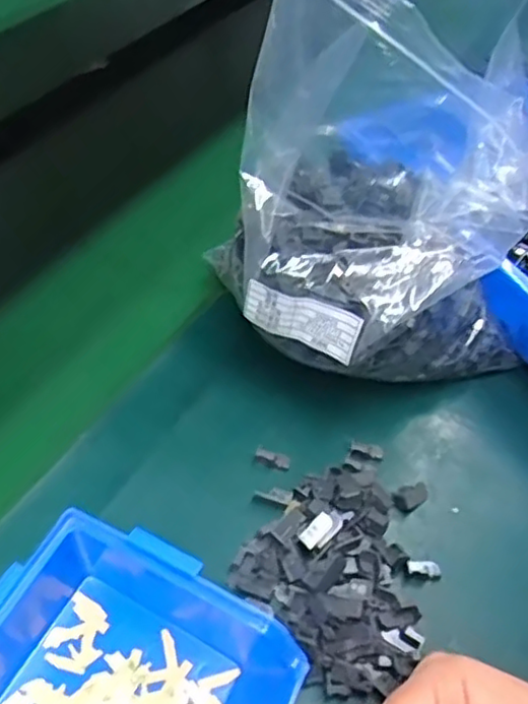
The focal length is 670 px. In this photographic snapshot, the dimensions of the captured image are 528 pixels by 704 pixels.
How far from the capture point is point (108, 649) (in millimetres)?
348

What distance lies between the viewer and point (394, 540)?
0.396 m

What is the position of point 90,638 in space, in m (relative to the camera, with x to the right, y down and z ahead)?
(-0.091, 0.149, 0.350)

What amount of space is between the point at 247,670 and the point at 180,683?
3.4cm

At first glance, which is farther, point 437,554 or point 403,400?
point 403,400

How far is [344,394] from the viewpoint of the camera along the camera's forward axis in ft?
1.473

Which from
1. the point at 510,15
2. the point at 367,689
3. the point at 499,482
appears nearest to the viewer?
the point at 367,689

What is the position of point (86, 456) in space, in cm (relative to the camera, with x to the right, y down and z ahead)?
(-11.4, 6.7, 42.4)

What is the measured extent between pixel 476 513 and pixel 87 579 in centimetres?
23.5

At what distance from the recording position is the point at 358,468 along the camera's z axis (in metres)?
0.421

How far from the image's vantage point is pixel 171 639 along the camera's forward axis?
13.87 inches

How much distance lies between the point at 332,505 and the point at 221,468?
0.073 m

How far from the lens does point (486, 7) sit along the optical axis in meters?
0.391

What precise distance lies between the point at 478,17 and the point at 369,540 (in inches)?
12.56

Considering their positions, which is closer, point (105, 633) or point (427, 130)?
point (105, 633)

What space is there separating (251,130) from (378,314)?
0.415 ft

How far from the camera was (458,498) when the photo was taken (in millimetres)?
427

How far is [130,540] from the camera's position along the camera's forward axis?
320 mm

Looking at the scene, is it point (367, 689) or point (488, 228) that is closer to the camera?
point (367, 689)

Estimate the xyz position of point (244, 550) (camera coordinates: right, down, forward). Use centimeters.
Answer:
(-1.2, 11.2, 38.0)

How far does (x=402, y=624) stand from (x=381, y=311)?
169 mm

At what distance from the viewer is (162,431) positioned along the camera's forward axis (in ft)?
1.423

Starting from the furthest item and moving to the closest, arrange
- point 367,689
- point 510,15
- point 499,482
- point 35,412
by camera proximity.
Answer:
point 35,412 → point 499,482 → point 510,15 → point 367,689
